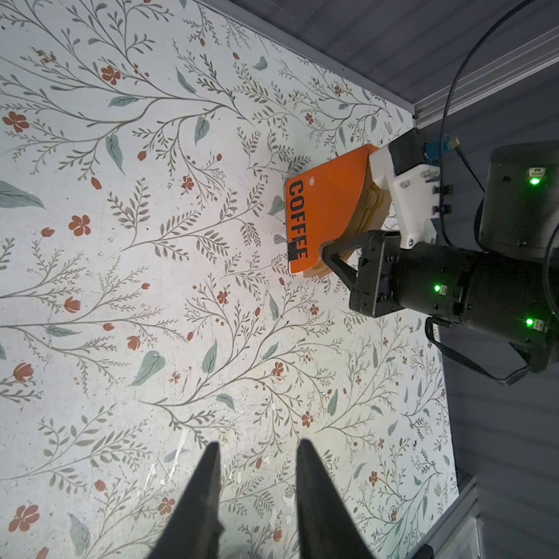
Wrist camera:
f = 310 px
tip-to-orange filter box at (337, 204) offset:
Right: 8.9 centimeters, then up: 0.3 centimeters, then forward: 27.4 centimeters.
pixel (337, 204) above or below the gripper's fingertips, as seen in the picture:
Above.
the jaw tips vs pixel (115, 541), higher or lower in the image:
Higher.
